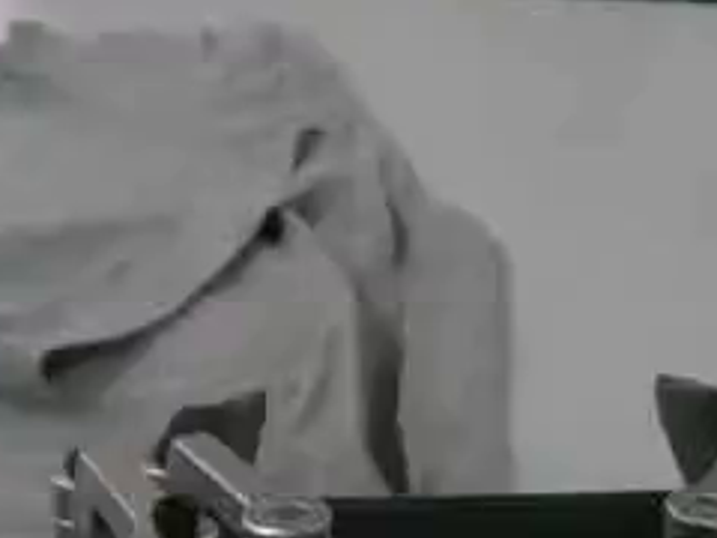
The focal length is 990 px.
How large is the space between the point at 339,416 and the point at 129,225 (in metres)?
0.13

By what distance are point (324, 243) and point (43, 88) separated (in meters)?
0.20

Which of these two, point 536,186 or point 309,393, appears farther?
point 536,186

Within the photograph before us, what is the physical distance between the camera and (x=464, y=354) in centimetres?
33.3

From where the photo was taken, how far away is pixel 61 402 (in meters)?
0.30

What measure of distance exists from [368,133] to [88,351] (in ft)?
0.68

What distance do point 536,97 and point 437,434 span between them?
0.30 m

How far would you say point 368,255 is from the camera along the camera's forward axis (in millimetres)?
386

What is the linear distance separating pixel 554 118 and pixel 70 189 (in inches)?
9.94

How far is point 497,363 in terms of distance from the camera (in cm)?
32.9

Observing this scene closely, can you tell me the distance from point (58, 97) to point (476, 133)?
208 millimetres

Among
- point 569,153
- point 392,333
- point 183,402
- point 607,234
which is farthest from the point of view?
point 569,153

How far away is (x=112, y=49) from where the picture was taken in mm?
557

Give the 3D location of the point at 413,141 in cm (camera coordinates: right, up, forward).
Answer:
(2.8, 6.2, 48.2)

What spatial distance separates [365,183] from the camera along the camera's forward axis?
1.426 feet

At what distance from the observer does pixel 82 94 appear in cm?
50.1

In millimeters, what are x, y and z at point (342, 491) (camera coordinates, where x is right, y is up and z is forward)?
(-4, -60, 273)

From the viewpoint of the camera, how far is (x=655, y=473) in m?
0.29

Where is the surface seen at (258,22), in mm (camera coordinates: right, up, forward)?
(-62, 156, 624)

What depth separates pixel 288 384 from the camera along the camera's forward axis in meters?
0.31

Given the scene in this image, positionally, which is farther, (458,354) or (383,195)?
(383,195)

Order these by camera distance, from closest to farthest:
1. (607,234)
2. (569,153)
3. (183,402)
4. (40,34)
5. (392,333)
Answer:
(183,402)
(392,333)
(607,234)
(569,153)
(40,34)

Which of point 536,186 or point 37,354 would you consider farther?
point 536,186
